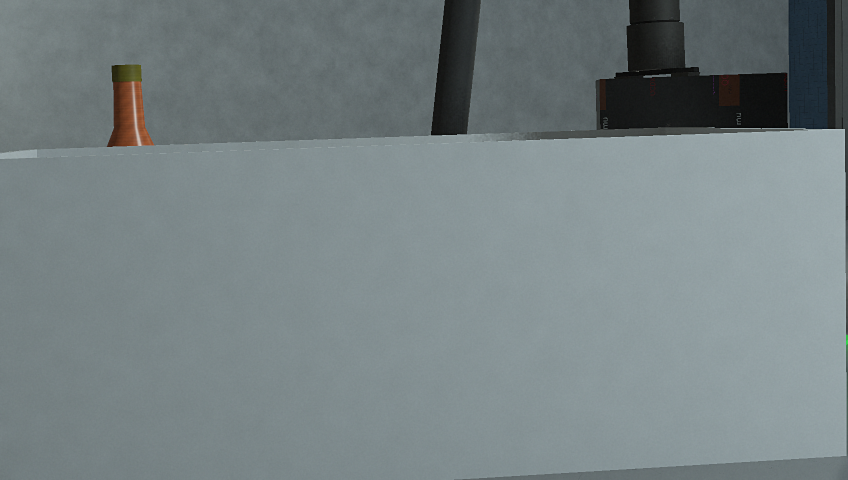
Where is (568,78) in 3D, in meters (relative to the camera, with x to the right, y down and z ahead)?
(0.492, -0.550, 4.566)

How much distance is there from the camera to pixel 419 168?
85.9 centimetres

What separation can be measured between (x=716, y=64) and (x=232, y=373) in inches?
169.06

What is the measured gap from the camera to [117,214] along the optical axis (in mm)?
841

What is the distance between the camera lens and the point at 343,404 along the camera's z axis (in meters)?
0.867

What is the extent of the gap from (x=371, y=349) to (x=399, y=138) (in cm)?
41.6

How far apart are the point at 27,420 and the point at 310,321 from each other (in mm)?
188

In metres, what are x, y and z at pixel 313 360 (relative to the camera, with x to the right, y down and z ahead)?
(-0.071, 0.077, 0.862)

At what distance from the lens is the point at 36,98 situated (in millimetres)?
3629

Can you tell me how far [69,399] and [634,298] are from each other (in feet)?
1.212

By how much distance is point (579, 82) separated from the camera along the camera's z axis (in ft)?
15.066

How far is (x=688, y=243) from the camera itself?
88.1 centimetres

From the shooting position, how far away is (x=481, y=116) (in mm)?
4390

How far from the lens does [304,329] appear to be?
86.0cm

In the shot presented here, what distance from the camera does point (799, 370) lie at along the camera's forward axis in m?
0.897

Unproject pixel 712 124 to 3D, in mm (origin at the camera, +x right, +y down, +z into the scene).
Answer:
(303, -121, 1409)

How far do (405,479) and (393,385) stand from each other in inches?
2.47

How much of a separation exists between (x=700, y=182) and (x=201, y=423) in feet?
1.179
